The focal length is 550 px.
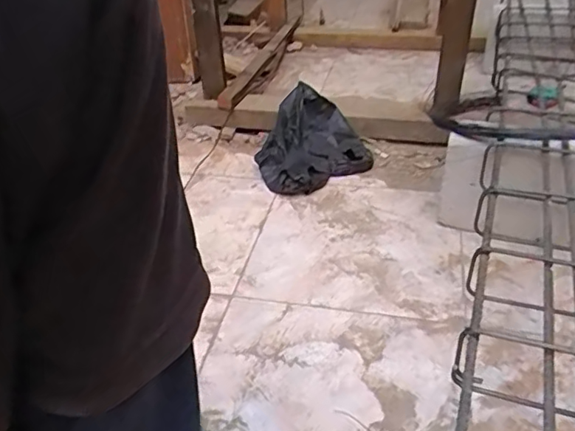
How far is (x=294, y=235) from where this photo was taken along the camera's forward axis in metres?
1.147

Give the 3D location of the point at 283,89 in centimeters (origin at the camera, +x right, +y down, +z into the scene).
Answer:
(-1.5, -42.0, 184.7)

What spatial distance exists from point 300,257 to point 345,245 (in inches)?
3.71

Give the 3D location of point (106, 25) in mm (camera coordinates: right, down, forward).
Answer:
(-60, -63, 184)

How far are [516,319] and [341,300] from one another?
302 millimetres

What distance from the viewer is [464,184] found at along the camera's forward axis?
1.079 metres

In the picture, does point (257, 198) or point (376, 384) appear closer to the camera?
point (376, 384)

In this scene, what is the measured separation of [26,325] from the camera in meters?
0.212

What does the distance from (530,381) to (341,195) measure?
0.595 metres

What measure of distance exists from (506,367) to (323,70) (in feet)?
4.602

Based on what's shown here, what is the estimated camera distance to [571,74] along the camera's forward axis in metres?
1.440

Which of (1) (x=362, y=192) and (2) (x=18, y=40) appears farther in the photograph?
(1) (x=362, y=192)

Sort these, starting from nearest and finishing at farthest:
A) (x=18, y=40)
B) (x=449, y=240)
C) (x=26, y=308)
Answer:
(x=18, y=40), (x=26, y=308), (x=449, y=240)

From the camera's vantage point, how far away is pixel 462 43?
1.299 metres

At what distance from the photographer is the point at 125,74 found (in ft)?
0.630

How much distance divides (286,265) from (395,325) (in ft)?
0.817

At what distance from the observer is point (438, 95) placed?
1440mm

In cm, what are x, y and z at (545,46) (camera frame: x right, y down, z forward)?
(77.4, -50.8, 167.2)

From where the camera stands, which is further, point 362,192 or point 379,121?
point 379,121

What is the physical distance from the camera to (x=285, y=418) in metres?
0.790

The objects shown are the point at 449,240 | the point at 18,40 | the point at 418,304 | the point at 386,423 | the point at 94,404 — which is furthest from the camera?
the point at 449,240

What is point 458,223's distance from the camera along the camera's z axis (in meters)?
1.135

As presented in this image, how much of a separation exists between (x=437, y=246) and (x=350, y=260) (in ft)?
0.578
